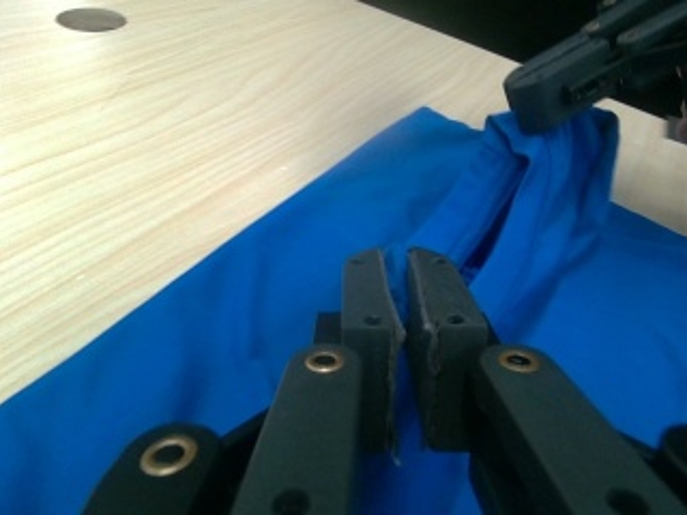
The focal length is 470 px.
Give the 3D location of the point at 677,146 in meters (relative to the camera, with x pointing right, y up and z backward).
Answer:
(0.267, 0.089, -0.366)

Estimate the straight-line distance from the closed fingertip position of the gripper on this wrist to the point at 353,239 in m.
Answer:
0.120

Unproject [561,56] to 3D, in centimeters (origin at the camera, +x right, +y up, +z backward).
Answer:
(9.0, 8.3, -19.1)

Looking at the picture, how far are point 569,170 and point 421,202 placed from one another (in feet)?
0.248

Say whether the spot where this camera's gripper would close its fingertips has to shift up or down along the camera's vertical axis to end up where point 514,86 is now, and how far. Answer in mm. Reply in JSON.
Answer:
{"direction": "up", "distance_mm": 78}

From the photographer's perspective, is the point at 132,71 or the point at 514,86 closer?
the point at 514,86

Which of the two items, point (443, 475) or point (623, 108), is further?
point (623, 108)

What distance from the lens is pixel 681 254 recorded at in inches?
10.25

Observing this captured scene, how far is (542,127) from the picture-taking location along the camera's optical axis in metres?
0.195

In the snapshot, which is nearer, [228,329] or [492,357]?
[492,357]

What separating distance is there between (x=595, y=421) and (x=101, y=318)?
6.93 inches

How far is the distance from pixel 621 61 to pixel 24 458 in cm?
24.8

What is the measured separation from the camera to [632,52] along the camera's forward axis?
0.177m

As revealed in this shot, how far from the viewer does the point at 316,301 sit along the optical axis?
202mm

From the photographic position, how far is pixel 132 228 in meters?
0.216

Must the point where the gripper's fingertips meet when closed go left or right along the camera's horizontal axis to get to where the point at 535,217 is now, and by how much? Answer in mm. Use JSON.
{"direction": "right", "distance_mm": 72}

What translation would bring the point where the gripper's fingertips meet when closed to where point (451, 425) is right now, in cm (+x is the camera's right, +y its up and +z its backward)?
(0.7, -2.1, 3.5)

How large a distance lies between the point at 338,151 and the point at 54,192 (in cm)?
15.4

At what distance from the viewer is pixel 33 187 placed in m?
0.225

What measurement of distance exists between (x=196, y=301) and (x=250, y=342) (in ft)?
0.096

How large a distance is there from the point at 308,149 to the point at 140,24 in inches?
8.07

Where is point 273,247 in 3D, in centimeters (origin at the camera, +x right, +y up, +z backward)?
(-3.3, 0.5, -21.9)

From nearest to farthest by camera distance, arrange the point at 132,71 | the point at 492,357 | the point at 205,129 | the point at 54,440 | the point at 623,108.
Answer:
the point at 492,357
the point at 54,440
the point at 205,129
the point at 132,71
the point at 623,108

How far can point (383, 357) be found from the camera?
79 mm

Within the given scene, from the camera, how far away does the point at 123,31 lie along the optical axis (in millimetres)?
362

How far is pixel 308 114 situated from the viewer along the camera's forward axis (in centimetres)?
31.3

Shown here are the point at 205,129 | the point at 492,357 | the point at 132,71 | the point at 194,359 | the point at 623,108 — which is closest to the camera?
the point at 492,357
